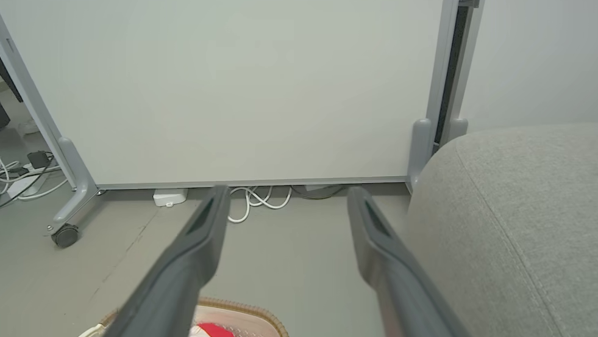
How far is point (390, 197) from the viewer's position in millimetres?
851

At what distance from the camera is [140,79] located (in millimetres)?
704

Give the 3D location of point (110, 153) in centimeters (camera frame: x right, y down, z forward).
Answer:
(-53.6, -4.3, 82.7)

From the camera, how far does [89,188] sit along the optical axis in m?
0.88

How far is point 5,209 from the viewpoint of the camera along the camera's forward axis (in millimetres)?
968

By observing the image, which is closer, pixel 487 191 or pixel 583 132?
pixel 487 191

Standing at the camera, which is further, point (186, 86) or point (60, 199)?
point (60, 199)

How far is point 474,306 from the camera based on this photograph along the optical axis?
0.26 metres

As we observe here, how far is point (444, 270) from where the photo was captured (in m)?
0.33

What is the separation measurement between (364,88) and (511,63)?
0.992 feet

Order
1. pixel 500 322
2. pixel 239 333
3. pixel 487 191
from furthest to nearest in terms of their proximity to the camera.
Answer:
pixel 239 333 > pixel 487 191 > pixel 500 322

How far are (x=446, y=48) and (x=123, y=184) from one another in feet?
3.04

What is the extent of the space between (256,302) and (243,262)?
117 mm

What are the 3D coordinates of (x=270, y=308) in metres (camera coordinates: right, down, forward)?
(-0.058, 0.283, 0.590)

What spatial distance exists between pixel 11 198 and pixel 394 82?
1.32 meters

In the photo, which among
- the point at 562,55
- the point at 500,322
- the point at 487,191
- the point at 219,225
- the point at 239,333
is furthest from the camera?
the point at 562,55

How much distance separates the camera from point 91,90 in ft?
2.39

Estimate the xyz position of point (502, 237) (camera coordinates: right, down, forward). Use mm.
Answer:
(185, 63, 271)

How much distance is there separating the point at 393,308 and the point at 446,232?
0.32 meters

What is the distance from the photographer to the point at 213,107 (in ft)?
2.39

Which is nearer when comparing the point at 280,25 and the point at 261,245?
the point at 280,25

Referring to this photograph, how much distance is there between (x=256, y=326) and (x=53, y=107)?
2.574 ft

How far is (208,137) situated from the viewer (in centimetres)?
77.7
